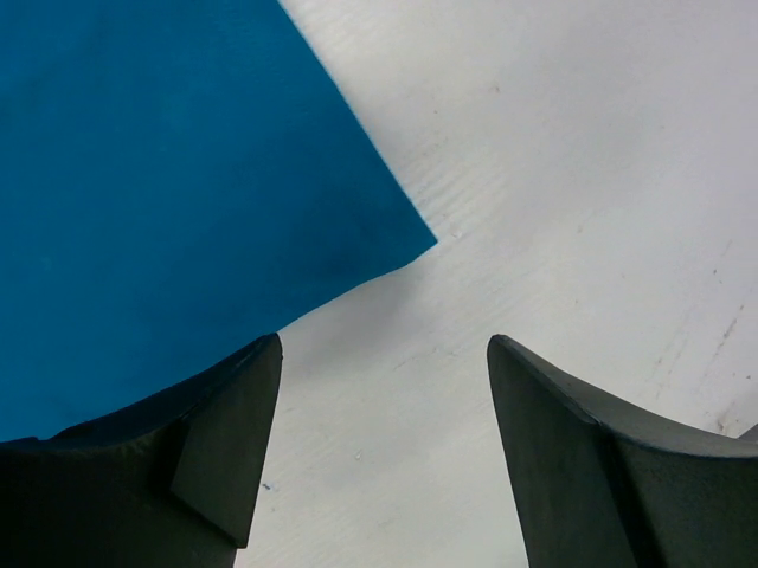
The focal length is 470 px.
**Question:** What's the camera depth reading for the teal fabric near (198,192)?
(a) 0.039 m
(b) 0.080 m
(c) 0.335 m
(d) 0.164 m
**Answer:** d

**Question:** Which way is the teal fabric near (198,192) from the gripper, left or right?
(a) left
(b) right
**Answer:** a

